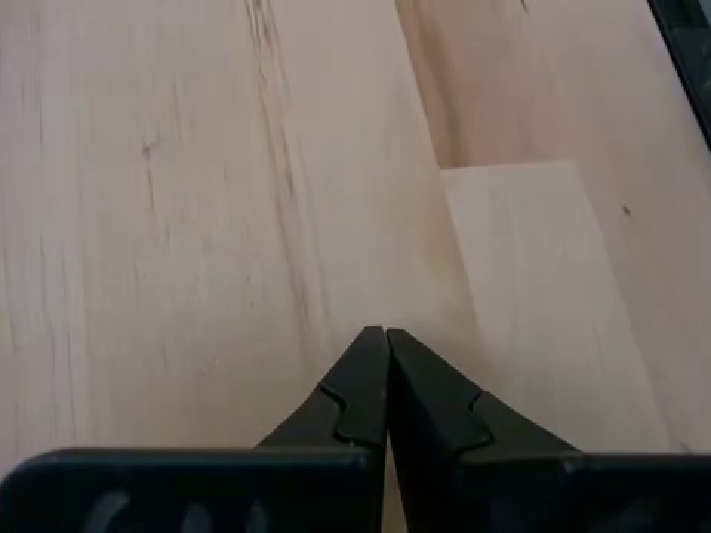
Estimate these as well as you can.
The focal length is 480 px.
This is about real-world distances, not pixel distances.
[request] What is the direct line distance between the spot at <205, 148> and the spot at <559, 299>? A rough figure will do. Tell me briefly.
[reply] Straight line: 9 centimeters.
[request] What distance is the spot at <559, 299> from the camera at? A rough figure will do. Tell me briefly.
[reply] About 12 centimeters.
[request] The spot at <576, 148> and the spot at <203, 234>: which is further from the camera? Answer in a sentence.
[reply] The spot at <576, 148> sits farther back.
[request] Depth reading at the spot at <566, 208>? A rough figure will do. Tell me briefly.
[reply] Depth: 12 centimeters.
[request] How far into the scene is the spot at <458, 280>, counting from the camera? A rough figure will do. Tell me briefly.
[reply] Depth: 11 centimeters.
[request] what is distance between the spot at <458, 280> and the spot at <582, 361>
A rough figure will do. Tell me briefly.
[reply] ~3 centimeters
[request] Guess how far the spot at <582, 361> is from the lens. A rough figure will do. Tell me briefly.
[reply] 11 centimeters.
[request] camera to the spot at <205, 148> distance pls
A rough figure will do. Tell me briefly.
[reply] Roughly 11 centimeters from the viewpoint.
